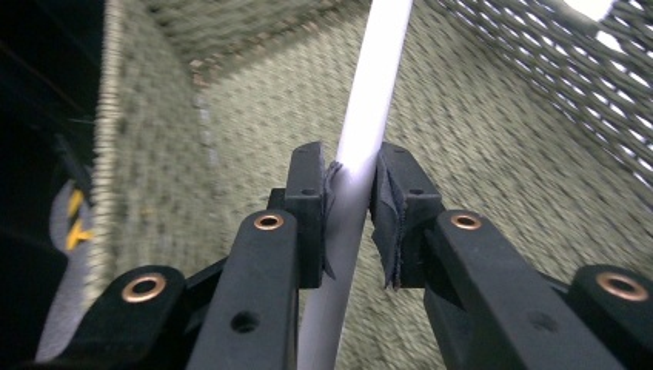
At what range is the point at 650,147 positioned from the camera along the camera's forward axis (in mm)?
187

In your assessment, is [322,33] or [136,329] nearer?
[136,329]

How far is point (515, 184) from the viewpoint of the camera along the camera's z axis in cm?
21.8

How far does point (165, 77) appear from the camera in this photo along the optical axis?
0.265m

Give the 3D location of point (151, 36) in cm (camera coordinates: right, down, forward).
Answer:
(-14.4, -12.3, 27.3)

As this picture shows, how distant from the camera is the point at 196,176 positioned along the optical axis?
0.802 feet

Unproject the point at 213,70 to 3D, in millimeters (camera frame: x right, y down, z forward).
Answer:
(-117, -119, 345)

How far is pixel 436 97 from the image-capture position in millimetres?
268

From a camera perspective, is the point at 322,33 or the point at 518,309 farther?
the point at 322,33

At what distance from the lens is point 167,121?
234mm

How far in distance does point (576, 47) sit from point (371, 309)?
20.1cm

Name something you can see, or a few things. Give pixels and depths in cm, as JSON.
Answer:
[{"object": "white bar", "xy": [362, 139], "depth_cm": 10.5}]

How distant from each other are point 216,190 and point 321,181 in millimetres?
196

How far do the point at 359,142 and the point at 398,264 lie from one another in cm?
3.9

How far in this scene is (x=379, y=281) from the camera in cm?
21.1

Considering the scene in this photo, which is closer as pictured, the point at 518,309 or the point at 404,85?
the point at 518,309

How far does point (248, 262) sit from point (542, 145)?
23.6cm

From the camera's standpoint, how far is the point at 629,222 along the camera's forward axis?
194 mm
